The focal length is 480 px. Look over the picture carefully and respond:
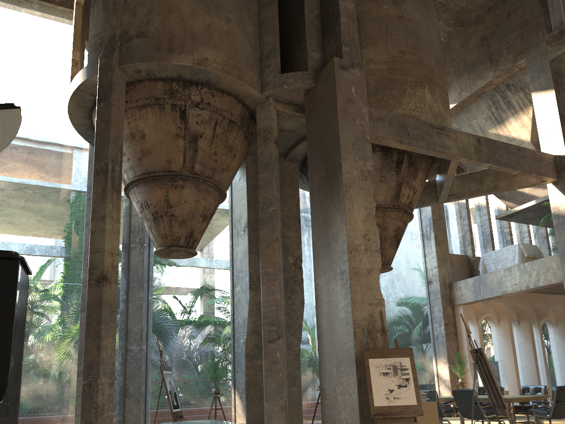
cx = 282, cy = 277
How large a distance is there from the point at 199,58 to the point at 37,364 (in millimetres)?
37690

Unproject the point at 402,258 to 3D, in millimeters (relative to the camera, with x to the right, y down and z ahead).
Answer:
(14870, -2348, 60081)

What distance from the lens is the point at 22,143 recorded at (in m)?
42.1

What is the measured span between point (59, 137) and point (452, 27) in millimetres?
19006

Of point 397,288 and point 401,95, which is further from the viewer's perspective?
point 397,288

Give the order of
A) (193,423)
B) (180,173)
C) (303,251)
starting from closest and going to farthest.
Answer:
(193,423), (180,173), (303,251)

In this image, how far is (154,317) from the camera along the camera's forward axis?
40.9m

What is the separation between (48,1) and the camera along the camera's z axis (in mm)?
12657

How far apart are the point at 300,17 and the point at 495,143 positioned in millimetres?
5372

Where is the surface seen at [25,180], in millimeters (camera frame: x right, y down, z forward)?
(-22554, -8477, 42488)

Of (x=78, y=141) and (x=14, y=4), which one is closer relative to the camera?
(x=78, y=141)

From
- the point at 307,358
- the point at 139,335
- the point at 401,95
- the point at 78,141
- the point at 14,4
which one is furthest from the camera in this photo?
the point at 307,358

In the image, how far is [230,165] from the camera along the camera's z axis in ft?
31.2

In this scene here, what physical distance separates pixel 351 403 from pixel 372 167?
3818 millimetres

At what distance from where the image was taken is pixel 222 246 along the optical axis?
2603cm

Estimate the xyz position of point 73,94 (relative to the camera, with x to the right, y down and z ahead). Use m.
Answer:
(-3.76, -3.30, 8.73)

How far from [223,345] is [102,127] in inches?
1665

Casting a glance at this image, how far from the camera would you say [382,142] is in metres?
9.56

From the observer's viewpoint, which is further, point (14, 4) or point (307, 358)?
point (307, 358)

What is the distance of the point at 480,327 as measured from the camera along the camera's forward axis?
15608 mm

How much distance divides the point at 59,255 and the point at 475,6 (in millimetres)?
37892

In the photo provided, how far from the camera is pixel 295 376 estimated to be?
35.6 ft

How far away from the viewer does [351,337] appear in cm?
722
